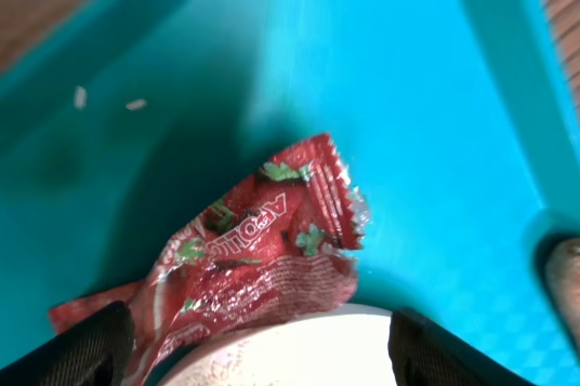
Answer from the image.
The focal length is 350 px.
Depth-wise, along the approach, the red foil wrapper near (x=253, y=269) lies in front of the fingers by 2 cm.
